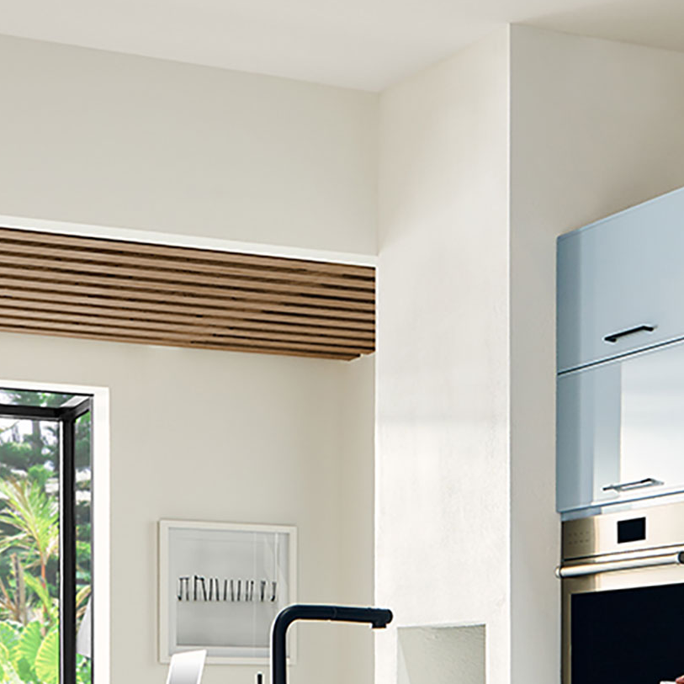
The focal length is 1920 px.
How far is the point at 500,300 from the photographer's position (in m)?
5.30

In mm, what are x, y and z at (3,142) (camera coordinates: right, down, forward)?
(-948, -558, 5330)

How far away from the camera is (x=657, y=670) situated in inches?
197

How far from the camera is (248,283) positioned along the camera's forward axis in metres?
7.36

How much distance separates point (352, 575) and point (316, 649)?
0.37 m

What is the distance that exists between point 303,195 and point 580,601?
1.47m

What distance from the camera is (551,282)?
17.5ft

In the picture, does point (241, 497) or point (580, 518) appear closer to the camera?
point (580, 518)

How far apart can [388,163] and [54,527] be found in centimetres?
839

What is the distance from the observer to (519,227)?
17.4 feet

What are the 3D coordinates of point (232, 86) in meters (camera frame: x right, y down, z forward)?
(-0.33, -0.77, 5.70)

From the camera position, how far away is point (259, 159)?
5.73 metres

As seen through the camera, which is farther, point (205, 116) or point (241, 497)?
point (241, 497)

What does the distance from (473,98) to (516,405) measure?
2.96 feet

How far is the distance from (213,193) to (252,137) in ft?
0.80

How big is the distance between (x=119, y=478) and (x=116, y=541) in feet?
0.90

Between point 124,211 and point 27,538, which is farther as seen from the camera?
point 27,538

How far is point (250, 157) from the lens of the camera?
5.71 meters

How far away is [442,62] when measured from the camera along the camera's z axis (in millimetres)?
5625

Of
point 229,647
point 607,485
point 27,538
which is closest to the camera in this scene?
point 607,485

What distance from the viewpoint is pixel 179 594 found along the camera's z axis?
831 cm

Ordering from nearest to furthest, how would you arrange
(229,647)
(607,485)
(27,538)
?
(607,485) → (229,647) → (27,538)

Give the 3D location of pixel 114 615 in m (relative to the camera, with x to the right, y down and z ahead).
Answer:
(-0.96, 1.15, 8.14)
